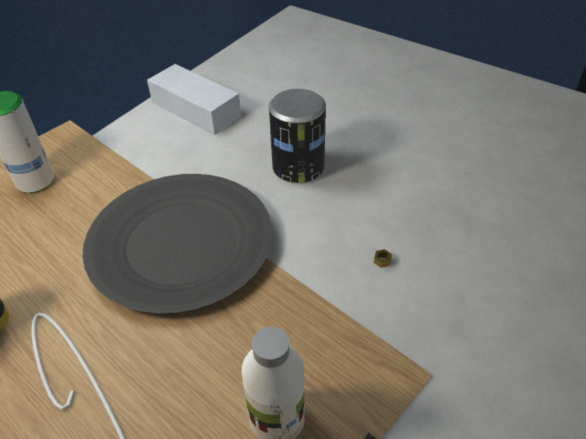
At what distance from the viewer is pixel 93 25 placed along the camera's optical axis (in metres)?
2.488

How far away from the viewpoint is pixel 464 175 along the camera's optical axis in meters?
0.792

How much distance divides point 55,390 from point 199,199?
29.2 cm

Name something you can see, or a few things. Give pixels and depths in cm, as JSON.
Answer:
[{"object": "bottle", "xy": [274, 386], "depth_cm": 46.0}, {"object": "can", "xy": [22, 146], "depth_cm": 72.6}]

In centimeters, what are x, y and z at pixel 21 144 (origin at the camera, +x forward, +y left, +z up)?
(72.3, 34.5, 9.6)

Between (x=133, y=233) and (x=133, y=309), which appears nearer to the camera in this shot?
(x=133, y=309)

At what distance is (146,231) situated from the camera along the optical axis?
72.0 cm

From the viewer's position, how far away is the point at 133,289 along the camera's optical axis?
64.7cm

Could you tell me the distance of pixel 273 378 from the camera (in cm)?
45.8

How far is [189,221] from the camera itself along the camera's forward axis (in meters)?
0.731

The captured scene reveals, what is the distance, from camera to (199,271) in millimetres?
673

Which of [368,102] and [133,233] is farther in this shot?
[368,102]

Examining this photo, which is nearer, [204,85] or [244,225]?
[244,225]

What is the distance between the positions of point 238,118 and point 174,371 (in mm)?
443

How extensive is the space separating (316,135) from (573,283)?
1.164ft

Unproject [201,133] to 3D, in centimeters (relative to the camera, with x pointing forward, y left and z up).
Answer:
(87.1, 14.0, 13.3)

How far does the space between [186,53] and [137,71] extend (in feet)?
0.714

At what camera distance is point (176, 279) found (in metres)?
0.665
